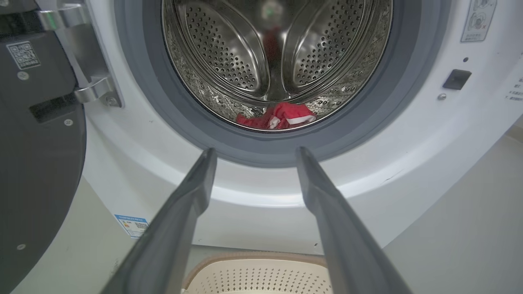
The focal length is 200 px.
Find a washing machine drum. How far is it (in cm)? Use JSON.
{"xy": [229, 57], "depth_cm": 60.7}
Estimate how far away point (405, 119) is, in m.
0.26
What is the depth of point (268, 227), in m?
0.41
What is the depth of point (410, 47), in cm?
20.8
